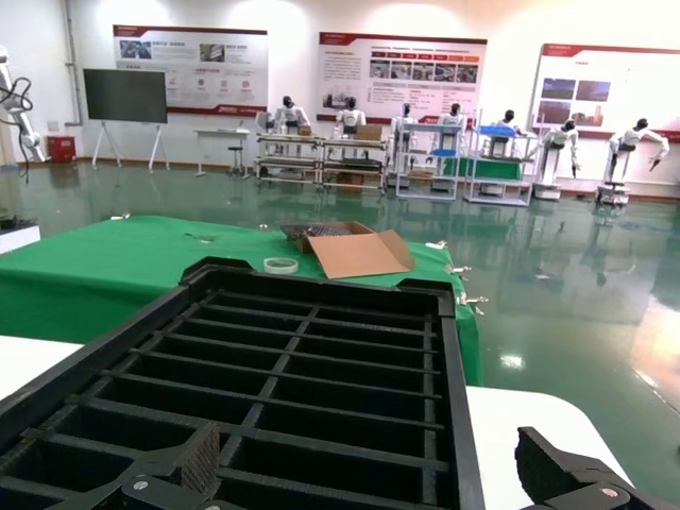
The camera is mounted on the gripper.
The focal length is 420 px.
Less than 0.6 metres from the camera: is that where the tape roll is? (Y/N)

N

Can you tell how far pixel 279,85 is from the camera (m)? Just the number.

6.6

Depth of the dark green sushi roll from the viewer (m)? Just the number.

no dark green sushi roll in this image

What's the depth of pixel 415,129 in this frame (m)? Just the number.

5.8

